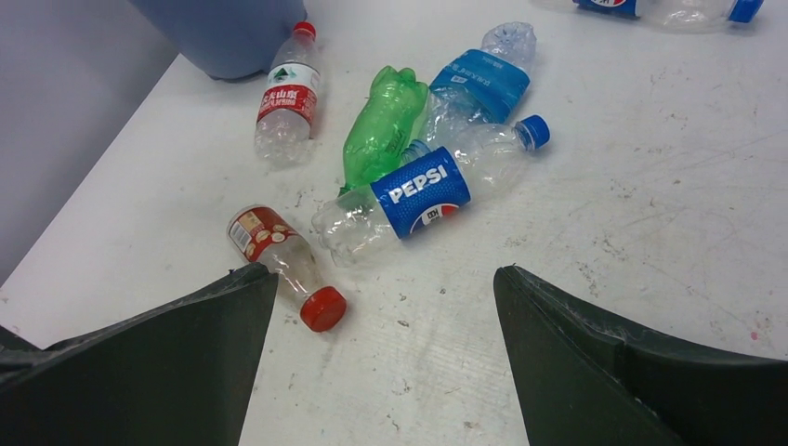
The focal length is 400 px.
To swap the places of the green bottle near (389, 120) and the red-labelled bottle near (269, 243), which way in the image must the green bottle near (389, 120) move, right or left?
left
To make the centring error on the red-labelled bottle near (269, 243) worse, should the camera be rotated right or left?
right
